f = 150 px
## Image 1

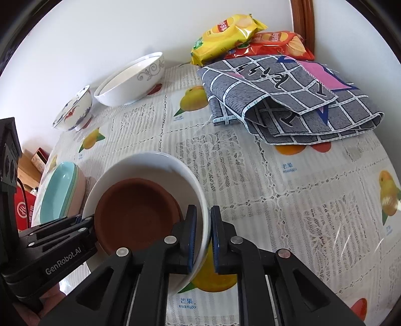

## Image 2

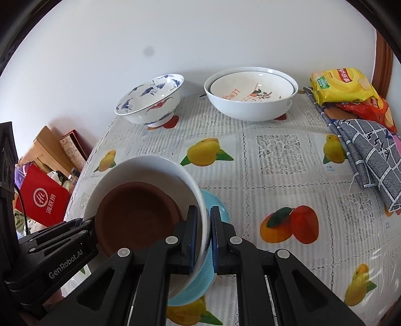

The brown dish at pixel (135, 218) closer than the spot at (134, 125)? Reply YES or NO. YES
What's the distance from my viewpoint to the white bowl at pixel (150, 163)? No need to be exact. 5 inches
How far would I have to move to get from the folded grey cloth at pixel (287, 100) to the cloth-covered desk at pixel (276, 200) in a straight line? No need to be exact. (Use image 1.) 5 inches
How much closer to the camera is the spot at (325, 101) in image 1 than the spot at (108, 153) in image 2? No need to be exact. 8 inches
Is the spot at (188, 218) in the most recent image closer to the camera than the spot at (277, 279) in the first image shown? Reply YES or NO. NO
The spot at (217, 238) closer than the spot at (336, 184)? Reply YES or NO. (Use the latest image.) YES
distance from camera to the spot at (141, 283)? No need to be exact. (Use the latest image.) 2 inches
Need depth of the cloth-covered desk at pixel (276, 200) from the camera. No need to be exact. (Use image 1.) 5 inches
